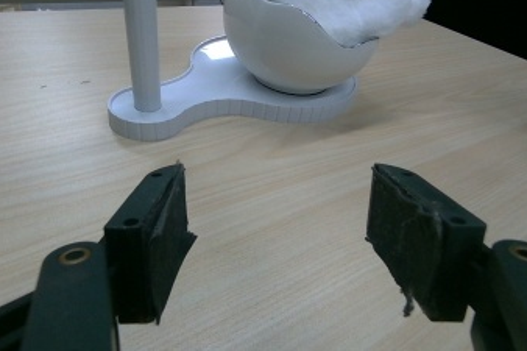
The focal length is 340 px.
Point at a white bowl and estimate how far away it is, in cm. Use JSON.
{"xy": [286, 50], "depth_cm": 25.1}
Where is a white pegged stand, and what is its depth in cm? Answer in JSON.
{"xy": [217, 89], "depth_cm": 28.9}
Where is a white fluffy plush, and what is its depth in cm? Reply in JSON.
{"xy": [360, 5], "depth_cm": 26.5}
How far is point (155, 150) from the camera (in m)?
0.237
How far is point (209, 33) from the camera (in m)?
0.434
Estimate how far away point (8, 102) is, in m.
0.259
